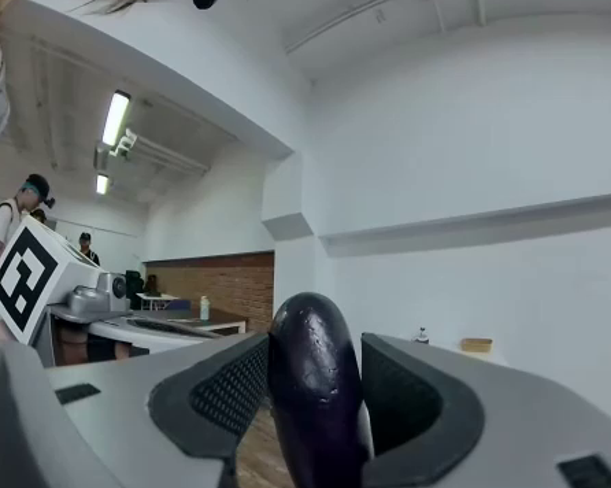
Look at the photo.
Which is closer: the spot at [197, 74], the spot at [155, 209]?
Closer: the spot at [197, 74]
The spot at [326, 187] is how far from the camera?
About 1562 mm from the camera.
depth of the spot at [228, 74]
1107 mm, roughly.
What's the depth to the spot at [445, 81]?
The spot at [445, 81] sits about 1050 mm away.
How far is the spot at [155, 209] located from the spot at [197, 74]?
I get 5431 mm.
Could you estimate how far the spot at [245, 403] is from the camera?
The depth is 84 mm.
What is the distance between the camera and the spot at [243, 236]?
2237 mm, roughly.
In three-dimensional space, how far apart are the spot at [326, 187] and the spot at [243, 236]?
Around 1148 mm, point to point.
